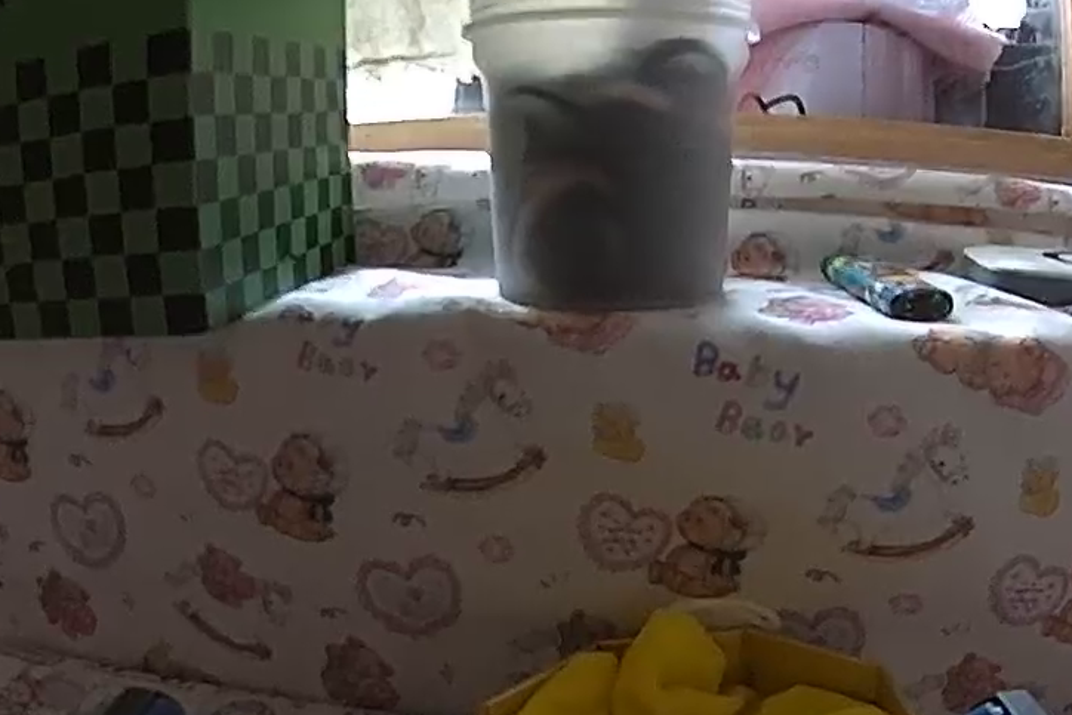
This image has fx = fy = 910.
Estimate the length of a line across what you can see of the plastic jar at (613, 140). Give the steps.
Real span ≈ 7.5 cm
Opposite edges: (489, 140), (730, 140)
Span in pixels = 730 - 489 = 241 px
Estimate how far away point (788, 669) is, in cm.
27.0
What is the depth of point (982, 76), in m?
0.42
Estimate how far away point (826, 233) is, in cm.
34.2
